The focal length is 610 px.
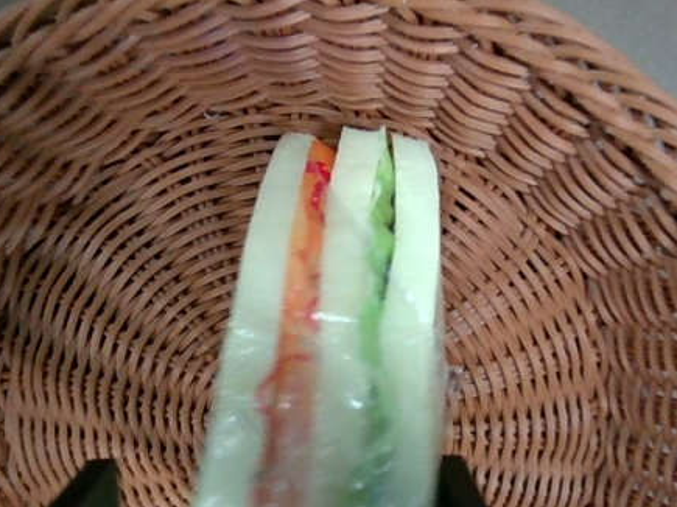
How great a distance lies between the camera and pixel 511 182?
192 millimetres

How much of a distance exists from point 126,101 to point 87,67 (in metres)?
0.017

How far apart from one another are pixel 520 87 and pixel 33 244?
16.4 cm

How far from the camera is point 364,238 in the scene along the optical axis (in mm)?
152

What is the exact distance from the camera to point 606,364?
203 millimetres

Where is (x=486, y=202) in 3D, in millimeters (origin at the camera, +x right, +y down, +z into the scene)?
(48, -16, 195)

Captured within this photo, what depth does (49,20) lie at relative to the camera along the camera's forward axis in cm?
15.6

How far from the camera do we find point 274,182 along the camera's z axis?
16.4 centimetres

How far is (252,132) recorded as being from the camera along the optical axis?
0.196m

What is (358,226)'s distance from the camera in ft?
0.503

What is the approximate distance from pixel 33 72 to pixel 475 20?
0.114m

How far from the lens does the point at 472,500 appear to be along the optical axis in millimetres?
125

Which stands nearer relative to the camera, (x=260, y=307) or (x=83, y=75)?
(x=260, y=307)

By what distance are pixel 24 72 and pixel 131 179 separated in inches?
1.96

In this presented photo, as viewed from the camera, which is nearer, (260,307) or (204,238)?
(260,307)

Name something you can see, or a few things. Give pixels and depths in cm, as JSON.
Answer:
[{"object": "sandwich", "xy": [330, 397], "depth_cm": 13.4}]

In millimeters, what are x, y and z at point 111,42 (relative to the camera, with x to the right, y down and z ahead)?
(-60, -56, 164)

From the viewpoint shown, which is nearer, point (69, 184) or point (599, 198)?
point (599, 198)
